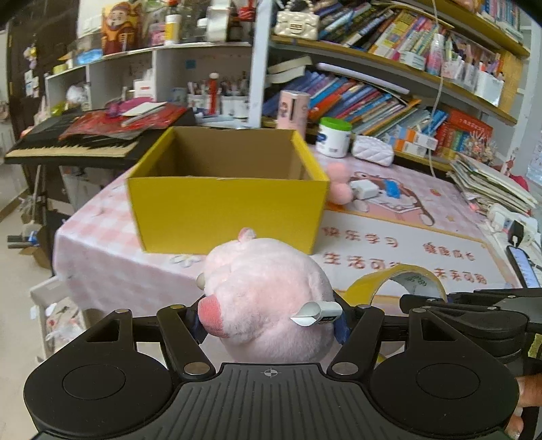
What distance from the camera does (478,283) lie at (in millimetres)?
352

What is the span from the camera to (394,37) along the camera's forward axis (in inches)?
22.39

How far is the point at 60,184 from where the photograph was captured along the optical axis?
145.0 centimetres

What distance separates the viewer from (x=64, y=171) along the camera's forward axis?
1.104 m

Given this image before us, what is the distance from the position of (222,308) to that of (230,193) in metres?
0.202

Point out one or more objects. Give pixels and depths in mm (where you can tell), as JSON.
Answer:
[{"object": "tape roll", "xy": [393, 281]}, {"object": "phone", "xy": [523, 267]}, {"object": "pink plush pig", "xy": [268, 298], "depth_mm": 111}, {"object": "open yellow cardboard box", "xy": [227, 206], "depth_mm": 299}, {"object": "keyboard", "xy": [75, 146], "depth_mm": 627}]

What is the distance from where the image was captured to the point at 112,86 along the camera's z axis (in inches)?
36.61

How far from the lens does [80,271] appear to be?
0.381 metres

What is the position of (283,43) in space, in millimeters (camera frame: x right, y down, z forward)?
(36, -645, 683)

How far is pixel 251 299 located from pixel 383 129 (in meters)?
0.869

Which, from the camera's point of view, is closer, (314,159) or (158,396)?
(158,396)

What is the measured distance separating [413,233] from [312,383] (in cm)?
48.2

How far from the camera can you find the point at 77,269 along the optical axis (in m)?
0.381

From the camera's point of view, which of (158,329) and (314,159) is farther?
(314,159)

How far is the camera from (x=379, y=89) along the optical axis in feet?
2.294

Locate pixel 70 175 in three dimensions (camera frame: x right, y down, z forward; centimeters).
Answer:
(-117.0, -33.6, 108.8)

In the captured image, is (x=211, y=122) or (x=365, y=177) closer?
(x=365, y=177)

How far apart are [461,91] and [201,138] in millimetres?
814
